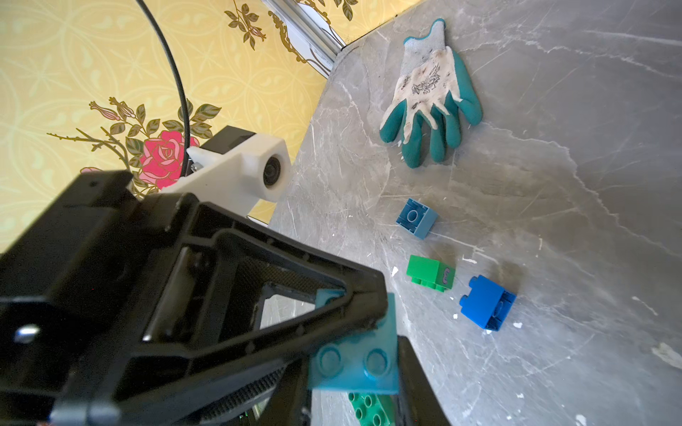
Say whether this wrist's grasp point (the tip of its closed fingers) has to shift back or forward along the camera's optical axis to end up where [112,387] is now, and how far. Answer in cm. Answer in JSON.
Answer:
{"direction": "back", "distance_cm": 2.8}

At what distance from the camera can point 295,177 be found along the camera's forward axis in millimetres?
562

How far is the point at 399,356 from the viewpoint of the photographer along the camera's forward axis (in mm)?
83

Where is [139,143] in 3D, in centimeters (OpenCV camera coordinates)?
(-42.3, -13.3, 48.4)

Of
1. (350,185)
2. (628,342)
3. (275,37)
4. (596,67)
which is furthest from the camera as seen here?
(275,37)

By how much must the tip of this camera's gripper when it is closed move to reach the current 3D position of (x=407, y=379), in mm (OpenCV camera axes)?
(17, -4, -23)

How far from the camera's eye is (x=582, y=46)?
0.216m

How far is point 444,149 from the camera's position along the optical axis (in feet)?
0.899

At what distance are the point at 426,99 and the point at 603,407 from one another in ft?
0.978

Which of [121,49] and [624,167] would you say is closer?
[624,167]

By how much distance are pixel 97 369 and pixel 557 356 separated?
0.239 m

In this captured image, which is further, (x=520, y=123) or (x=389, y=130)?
(x=389, y=130)

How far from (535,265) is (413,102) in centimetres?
22.6

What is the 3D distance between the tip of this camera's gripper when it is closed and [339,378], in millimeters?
13

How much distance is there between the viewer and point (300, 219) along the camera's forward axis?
47.6 centimetres

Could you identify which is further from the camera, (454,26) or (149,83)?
(149,83)

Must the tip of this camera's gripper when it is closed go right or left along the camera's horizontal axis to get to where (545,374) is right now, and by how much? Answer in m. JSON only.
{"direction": "right", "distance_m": 0.134}

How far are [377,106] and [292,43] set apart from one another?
344 millimetres

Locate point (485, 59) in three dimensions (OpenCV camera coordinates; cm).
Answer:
(16.2, -17.2, 28.6)

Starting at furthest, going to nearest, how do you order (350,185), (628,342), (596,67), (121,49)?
1. (121,49)
2. (350,185)
3. (596,67)
4. (628,342)

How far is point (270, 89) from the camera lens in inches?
22.67

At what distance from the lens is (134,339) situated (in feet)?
0.245

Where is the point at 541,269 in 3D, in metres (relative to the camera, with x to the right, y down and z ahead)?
(0.147, 0.040, 0.184)

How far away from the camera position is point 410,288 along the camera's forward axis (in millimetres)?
257

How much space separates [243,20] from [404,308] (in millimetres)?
625

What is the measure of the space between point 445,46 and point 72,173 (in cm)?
66.9

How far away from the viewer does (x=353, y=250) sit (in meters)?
0.338
